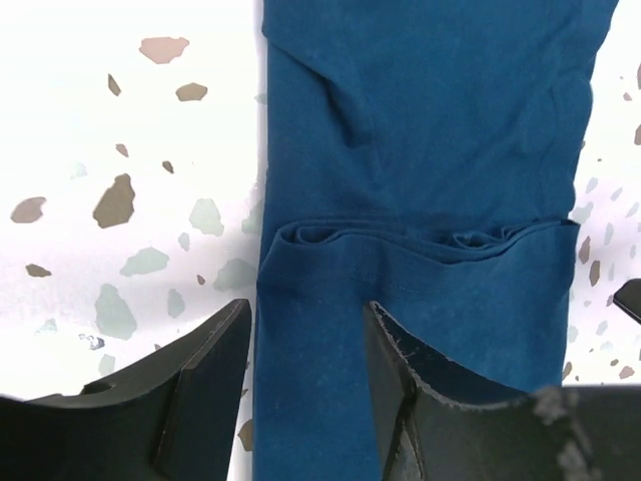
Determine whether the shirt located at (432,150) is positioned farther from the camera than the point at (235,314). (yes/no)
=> Yes.
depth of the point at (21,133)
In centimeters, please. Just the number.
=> 15.4
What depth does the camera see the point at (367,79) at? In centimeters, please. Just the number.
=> 20.2
